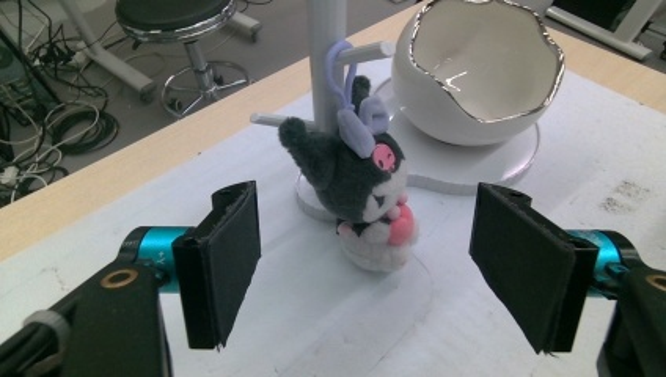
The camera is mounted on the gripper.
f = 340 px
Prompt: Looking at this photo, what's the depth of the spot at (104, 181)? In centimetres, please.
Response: It's about 33 cm away.

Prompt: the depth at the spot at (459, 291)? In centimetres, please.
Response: The depth is 25 cm.

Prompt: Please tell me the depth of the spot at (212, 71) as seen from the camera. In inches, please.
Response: Maybe 49 in.

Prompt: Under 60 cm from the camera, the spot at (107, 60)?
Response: No

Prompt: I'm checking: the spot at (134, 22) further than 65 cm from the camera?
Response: Yes

